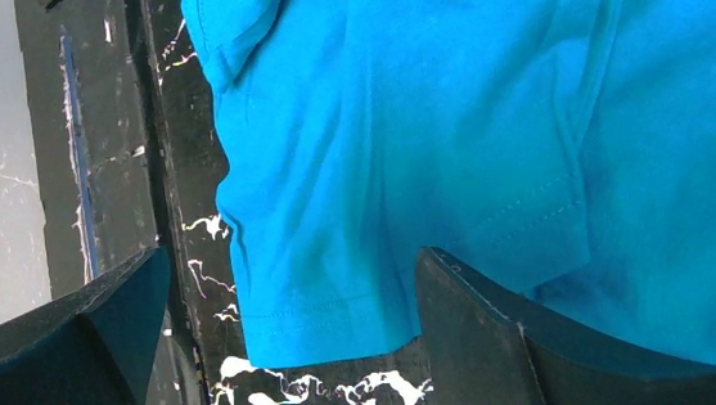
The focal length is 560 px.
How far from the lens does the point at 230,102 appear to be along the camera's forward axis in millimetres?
230

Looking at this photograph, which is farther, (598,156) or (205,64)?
(205,64)

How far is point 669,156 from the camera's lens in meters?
0.145

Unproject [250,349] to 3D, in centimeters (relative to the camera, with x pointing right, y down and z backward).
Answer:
(-4.5, 6.1, -23.1)

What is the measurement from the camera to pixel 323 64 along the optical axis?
205 mm

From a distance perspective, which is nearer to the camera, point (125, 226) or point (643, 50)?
point (643, 50)

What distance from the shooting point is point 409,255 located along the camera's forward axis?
0.180m

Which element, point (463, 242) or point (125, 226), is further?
point (125, 226)

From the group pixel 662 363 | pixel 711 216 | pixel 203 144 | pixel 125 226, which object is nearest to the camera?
pixel 662 363

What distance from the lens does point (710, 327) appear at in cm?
14.2

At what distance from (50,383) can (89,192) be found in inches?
10.60

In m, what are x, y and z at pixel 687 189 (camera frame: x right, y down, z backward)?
(0.079, -0.003, -0.143)

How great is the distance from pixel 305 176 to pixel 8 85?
295mm

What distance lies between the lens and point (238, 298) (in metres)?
0.241

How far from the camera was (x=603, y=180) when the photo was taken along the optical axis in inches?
6.01

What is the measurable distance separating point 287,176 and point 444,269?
10.6 centimetres

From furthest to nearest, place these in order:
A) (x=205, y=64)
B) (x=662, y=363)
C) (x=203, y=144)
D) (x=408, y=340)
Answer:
(x=203, y=144) → (x=205, y=64) → (x=408, y=340) → (x=662, y=363)

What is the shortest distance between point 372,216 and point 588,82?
7.3 centimetres

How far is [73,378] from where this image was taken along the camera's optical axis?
8.4 cm

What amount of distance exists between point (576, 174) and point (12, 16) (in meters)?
0.398

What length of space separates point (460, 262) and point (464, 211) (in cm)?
3.8

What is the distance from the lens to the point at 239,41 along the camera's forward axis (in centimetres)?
21.4

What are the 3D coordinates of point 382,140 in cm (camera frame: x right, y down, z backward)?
(0.7, -1.9, -17.6)
